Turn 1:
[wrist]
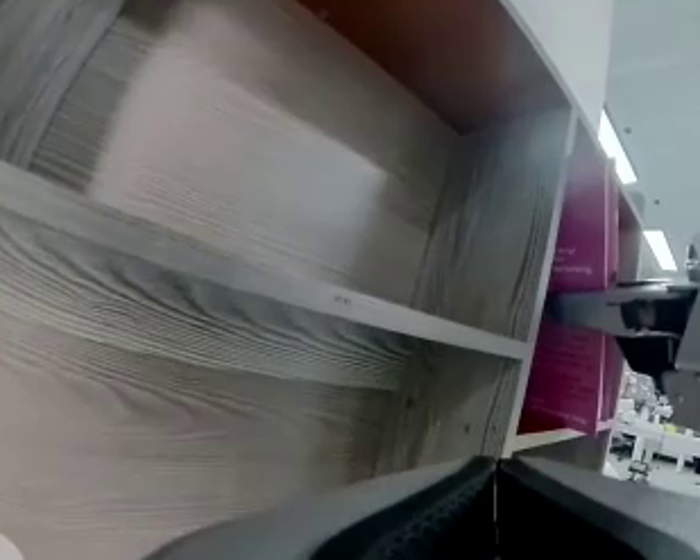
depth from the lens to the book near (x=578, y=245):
9 in
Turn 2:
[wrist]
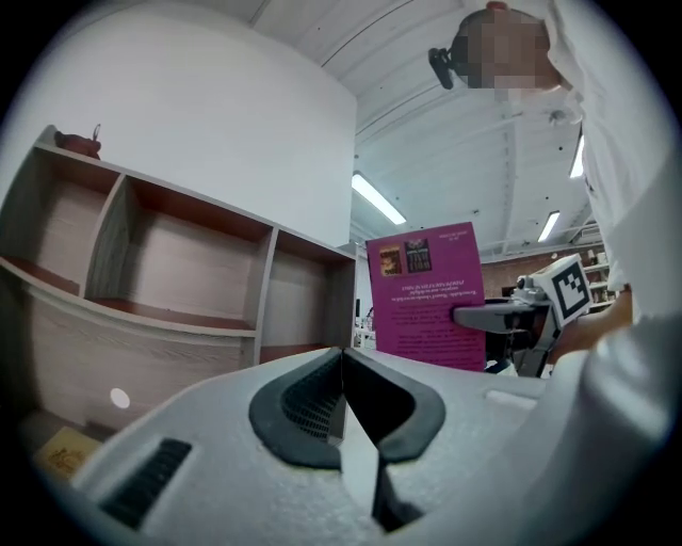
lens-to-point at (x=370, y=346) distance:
108 in
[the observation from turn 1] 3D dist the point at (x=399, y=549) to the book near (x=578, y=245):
10 in
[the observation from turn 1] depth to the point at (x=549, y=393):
10 in
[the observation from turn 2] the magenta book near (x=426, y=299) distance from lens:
9 in
